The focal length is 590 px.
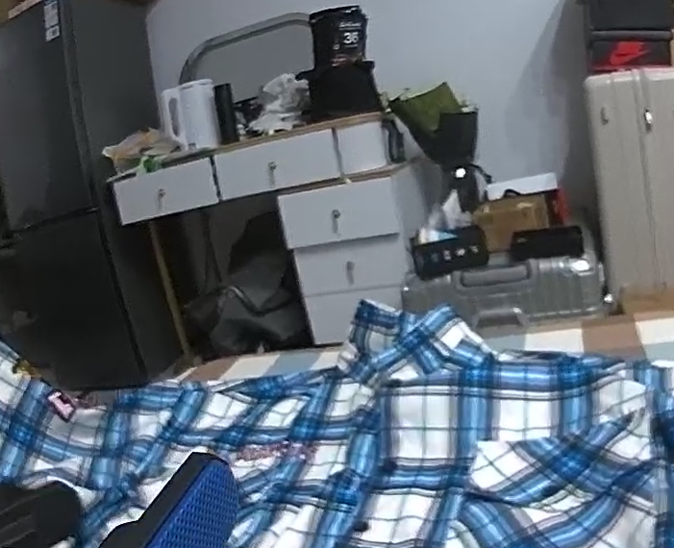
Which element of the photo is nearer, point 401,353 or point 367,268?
point 401,353

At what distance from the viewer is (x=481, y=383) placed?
425 millimetres

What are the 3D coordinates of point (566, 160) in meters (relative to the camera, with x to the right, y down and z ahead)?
(0.668, -0.343, 1.638)

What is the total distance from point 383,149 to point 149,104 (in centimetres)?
99.0

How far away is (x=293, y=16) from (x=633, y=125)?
43.42 inches

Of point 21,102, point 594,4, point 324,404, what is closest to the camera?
point 324,404

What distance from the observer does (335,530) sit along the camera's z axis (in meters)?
0.359

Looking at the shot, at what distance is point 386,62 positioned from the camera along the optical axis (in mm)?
1743

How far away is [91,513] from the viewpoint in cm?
40.4

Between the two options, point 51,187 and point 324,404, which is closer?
point 324,404

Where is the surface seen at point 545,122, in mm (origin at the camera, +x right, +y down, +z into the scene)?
(598, -452, 1628)

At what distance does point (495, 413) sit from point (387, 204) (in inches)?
43.69

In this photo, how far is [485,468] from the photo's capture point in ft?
1.232

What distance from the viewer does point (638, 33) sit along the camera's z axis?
120.3cm

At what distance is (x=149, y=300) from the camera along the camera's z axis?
1928 mm

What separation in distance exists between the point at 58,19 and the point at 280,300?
114.2cm

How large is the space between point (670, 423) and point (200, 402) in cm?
43.5

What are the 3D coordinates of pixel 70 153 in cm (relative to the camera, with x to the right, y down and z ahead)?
(-85.9, -36.9, 171.9)

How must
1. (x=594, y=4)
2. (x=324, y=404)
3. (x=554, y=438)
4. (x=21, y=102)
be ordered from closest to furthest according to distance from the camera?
(x=554, y=438) → (x=324, y=404) → (x=594, y=4) → (x=21, y=102)

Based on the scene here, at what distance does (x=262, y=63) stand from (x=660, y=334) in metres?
1.611

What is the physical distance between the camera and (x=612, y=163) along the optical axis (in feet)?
4.047

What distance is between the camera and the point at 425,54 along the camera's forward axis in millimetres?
1697

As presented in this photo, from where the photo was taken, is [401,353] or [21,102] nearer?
[401,353]
